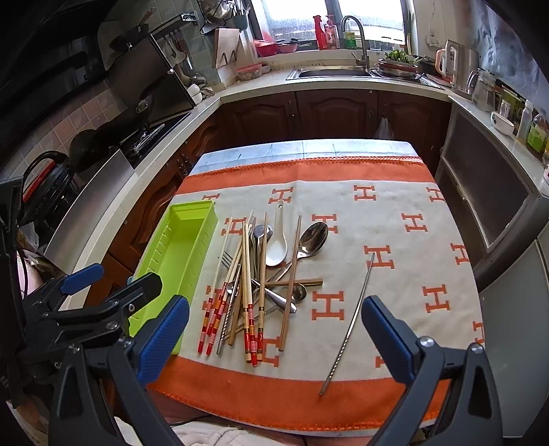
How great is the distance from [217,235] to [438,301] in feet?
1.343

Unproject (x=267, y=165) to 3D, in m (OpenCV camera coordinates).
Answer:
(-0.019, -0.178, 0.507)

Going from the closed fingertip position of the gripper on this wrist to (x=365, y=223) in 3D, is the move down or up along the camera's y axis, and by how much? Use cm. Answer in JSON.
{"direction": "up", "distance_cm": 5.9}

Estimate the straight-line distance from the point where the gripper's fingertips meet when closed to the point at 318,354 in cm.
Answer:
17.1

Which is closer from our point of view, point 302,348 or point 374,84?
point 302,348

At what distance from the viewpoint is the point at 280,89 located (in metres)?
0.741

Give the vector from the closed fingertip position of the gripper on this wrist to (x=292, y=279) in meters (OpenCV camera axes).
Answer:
(0.024, 0.025, 0.169)

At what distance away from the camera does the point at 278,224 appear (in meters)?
0.372

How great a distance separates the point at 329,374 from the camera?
219mm

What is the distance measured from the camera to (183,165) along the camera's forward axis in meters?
0.658

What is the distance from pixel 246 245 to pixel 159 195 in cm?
39.7

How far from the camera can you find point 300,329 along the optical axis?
0.266m

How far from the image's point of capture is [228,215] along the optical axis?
42.8 centimetres

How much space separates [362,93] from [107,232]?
3.300 feet

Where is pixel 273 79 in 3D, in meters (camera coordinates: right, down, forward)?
(-0.008, -0.776, 0.828)

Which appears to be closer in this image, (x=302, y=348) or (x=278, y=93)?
(x=302, y=348)

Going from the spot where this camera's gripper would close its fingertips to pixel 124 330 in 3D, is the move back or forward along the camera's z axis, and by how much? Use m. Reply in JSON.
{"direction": "back", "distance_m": 0.054}

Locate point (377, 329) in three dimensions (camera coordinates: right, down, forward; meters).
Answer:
(0.053, 0.048, 0.091)

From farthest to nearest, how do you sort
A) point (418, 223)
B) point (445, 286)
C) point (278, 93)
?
point (278, 93)
point (418, 223)
point (445, 286)

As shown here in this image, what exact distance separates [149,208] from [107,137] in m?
0.363

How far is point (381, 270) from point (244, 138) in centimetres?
92.9

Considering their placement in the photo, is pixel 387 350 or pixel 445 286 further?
pixel 445 286

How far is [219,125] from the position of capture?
0.852m

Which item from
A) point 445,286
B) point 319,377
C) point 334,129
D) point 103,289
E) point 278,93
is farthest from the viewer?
point 334,129

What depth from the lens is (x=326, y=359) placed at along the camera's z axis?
233mm

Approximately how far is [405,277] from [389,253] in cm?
4.8

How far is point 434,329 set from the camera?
0.701 feet
